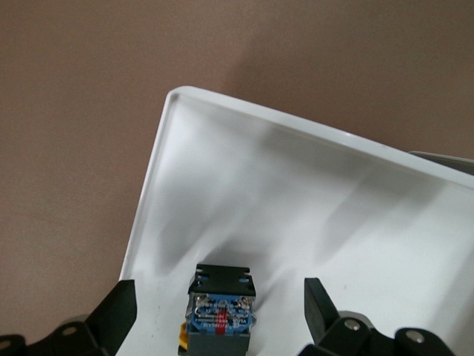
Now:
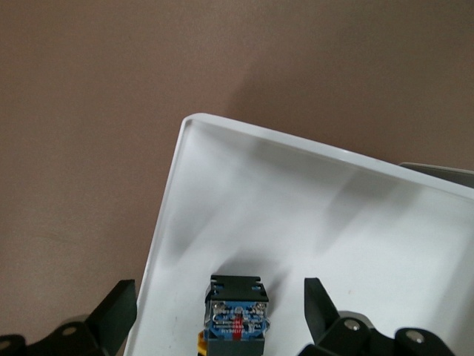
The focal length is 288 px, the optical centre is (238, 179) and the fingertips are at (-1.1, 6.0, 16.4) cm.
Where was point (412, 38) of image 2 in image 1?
[431, 14]
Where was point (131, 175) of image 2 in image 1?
[119, 153]
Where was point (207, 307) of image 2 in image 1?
[190, 298]
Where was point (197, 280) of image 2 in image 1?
[182, 268]
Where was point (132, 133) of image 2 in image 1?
[120, 108]
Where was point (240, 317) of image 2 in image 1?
[224, 311]
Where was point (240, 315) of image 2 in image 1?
[224, 309]
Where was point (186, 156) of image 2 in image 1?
[172, 134]
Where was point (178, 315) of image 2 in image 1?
[161, 304]
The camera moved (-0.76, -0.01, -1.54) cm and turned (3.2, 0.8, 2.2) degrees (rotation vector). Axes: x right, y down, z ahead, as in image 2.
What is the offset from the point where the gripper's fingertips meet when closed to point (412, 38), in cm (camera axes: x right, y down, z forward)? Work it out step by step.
In image 1: (431, 14)
Lens distortion: small
With the camera's turn undone = (431, 14) rotated by (-3.2, -0.8, -2.2) degrees = (414, 29)
Shift in y = 29 - 38 = -9 px, too small to triangulate
Estimated depth: about 24.6 cm
Right of the camera = (x - centre x) * depth / focal length = (412 - 238) * 24.6 / 288 = 14.9 cm
Down from the camera = (y - centre y) * depth / focal length = (38 - 179) * 24.6 / 288 = -12.0 cm
Offset = (right, down, depth) - fingertips = (14.9, -12.0, 24.6) - (-1.1, 6.0, 16.4) = (16.0, -18.0, 8.2) cm
Between the fingers? no
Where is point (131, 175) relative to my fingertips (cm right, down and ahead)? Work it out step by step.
In image 1: (119, 153)
Lens distortion: small
With the camera's turn undone = (119, 153) rotated by (-3.2, -0.8, -2.2) degrees = (114, 174)
Shift in x = 114 - 131 = -17 px
Pixels from centre = 114 - 238 = -124 px
Depth = (focal length * move right - pixels from centre * move ahead) / shift = (288 * (-0.76) - (-124) * (-1.54)) / (-17) = (-218.88 - 190.96) / (-17) = -409.84 / (-17) = 24.1 cm
Right of the camera = (x - centre x) * depth / focal length = (131 - 238) * 24.1 / 288 = -9.0 cm
Down from the camera = (y - centre y) * depth / focal length = (175 - 179) * 24.1 / 288 = -0.3 cm
Offset = (right, down, depth) - fingertips = (-9.0, -0.3, 24.1) - (-1.1, 6.0, 16.4) = (-7.9, -6.3, 7.7) cm
Between the fingers? no
